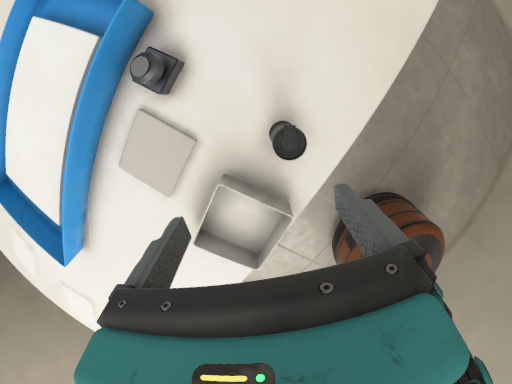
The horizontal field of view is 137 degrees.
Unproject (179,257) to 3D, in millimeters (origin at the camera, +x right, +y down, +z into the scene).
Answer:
(-51, 44, 132)

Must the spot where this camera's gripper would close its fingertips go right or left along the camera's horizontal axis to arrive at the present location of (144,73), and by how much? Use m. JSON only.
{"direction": "left", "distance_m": 0.144}

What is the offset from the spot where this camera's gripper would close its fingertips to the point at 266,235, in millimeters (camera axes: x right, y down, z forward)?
(18, 67, 246)

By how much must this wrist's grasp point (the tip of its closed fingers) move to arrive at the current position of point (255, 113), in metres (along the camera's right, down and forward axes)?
(-0.003, -0.135, 0.161)

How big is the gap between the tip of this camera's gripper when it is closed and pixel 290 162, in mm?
209

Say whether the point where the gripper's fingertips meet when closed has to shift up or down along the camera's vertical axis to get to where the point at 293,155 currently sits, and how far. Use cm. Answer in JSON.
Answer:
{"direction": "up", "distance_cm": 6.0}

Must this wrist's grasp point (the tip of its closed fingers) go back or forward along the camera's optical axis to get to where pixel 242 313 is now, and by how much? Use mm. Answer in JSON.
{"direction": "back", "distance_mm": 99}

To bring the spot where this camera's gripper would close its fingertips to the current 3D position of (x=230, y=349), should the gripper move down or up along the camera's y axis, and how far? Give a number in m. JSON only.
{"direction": "down", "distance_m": 0.023}

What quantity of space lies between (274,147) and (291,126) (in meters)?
0.033

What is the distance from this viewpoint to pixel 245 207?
37.4cm

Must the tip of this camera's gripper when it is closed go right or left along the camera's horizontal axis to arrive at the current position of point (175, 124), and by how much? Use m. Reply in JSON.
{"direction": "left", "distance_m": 0.132}

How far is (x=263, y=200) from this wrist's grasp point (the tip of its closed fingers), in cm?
17.4

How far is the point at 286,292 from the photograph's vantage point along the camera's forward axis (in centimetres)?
5.6

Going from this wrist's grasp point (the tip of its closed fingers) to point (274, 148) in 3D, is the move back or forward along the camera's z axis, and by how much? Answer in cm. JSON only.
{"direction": "forward", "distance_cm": 10.0}

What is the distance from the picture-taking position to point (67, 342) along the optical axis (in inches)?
46.58

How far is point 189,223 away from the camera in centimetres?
39.4

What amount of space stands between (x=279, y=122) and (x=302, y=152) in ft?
0.257

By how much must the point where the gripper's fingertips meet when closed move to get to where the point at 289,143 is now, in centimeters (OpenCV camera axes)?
(3.8, -7.3, 9.7)

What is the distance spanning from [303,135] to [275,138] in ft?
0.111

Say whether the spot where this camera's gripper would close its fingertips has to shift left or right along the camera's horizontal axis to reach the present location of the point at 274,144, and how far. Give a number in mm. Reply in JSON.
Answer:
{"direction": "right", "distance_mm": 20}
